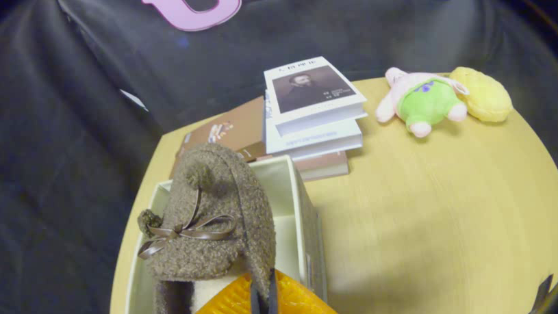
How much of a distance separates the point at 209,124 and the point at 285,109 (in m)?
0.260

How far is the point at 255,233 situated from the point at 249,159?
0.320 m

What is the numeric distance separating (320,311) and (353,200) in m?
0.310

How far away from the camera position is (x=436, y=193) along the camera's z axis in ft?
1.068

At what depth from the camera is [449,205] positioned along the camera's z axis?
302 mm

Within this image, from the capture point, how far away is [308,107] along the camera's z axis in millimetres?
401

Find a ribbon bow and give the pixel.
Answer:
[213, 221]

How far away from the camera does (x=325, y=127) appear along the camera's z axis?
1.301ft

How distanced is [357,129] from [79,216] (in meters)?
0.773

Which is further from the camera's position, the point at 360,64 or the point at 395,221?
the point at 360,64

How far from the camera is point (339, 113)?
0.388m

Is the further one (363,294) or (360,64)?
(360,64)

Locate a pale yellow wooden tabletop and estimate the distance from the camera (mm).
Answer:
(439, 221), 290 mm

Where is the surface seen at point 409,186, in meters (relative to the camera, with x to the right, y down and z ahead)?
(0.235, 0.052, 0.354)

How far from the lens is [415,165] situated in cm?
37.6

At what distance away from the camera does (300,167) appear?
0.400m

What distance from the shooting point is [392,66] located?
0.696m

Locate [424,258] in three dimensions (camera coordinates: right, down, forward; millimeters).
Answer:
(230, 167, 257)

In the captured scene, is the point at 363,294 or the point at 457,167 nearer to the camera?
the point at 363,294
